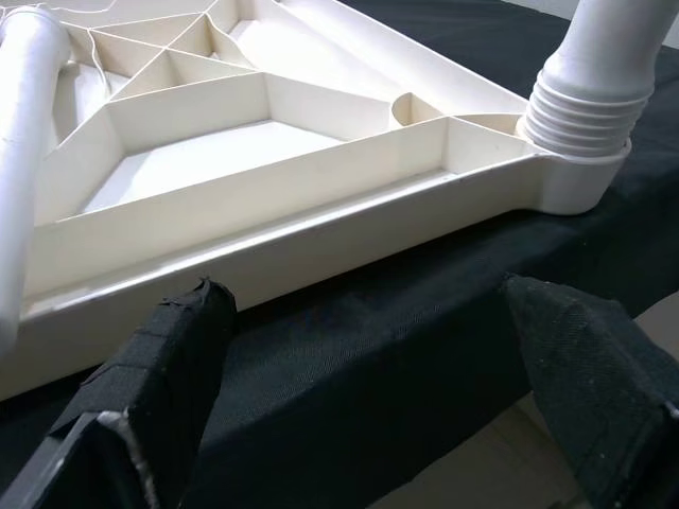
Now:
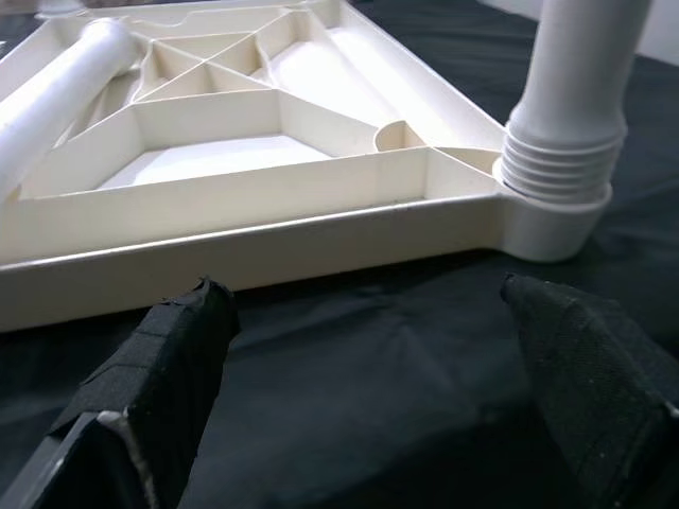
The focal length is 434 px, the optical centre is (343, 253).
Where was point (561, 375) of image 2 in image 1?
on the gripper
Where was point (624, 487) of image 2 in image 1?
on the gripper
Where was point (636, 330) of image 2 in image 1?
on the gripper
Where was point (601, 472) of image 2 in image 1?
on the gripper
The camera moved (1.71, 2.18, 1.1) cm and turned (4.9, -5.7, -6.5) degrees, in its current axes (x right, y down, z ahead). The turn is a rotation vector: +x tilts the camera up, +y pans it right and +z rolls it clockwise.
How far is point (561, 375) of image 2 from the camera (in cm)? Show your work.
Match in image 1: it moves with the camera, so can't triangulate
Estimated depth ≈ 7.9 cm
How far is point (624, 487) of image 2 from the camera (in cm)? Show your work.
Match in image 1: it moves with the camera, so can't triangulate
Estimated depth ≈ 6.5 cm
